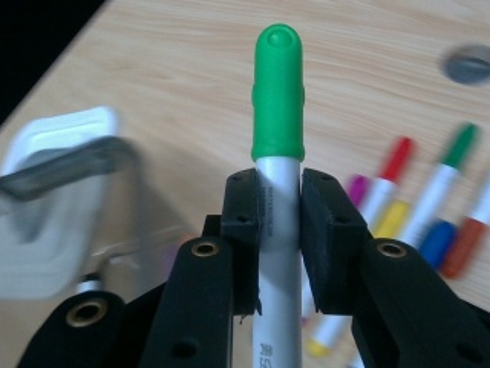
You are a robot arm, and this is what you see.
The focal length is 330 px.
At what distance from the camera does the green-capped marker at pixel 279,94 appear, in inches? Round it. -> 4 inches, roughly.
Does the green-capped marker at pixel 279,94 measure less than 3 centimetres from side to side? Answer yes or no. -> Yes.
